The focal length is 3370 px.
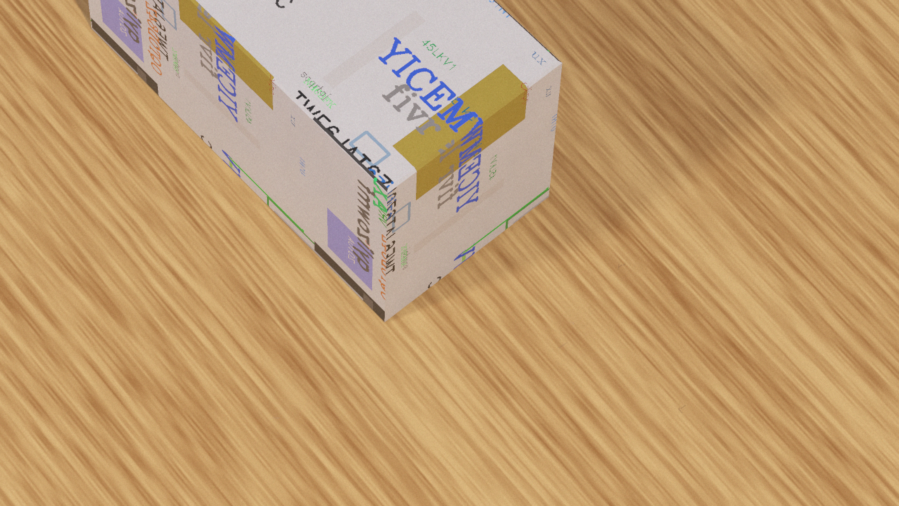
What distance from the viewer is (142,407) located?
3.007ft

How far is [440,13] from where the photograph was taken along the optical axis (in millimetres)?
900

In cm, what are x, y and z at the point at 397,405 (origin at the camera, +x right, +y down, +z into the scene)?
(-1.4, 4.1, 91.9)

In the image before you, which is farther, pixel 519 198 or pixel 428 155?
pixel 519 198

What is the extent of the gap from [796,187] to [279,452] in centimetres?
16.8

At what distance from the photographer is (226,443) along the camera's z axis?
0.912m

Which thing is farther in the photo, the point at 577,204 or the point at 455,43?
the point at 577,204

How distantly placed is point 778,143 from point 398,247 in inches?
5.07

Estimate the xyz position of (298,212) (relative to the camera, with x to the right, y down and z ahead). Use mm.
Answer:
(-42, -11, 933)

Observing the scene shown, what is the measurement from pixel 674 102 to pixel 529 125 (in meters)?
0.078

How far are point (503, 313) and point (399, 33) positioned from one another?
0.292 ft

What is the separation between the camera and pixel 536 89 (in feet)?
2.932

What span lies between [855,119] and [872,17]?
0.119ft

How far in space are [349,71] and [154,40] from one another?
3.05 inches

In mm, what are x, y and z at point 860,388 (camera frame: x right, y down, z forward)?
(113, 37, 926)

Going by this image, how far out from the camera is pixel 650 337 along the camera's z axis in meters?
0.932

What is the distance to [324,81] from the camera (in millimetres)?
888

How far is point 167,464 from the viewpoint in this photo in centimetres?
90.8

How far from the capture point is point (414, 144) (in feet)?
2.882

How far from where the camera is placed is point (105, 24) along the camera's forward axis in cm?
96.6
